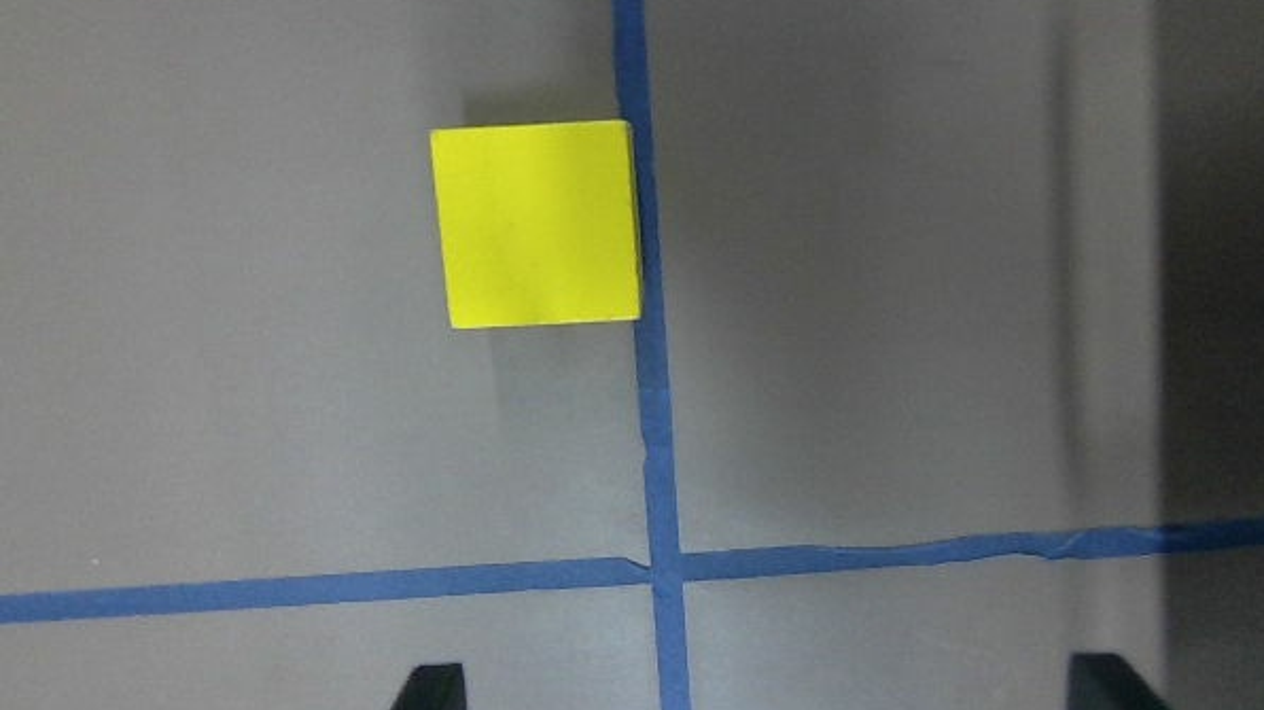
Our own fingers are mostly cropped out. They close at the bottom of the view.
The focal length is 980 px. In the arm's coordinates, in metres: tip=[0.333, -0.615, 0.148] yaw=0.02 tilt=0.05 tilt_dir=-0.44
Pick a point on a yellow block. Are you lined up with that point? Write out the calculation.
Yellow block: pixel (535, 198)
Spot straight below the gripper: (703, 441)
Gap right in the image ≈ -0.043 m
Gap up in the image ≈ 0.078 m
Image right, in the arm's axes = (cos(yaw), sin(yaw)) = (cos(0.02), sin(0.02)) = (1.000, 0.020)
Image up, in the arm's axes = (-sin(yaw), cos(yaw)) = (-0.020, 1.000)
Move = gap right × image right + gap up × image up = -0.043 × (1.000, 0.020) + 0.078 × (-0.020, 1.000) = (-0.045, 0.077) m
Goal = tip + move = (0.333, -0.615) + (-0.045, 0.077) = (0.288, -0.538) m
Length of the move = √((-0.045)² + 0.077²) = 0.089 m
Lined up (within 0.02 m)? 0.089 ≥ 0.02, so no
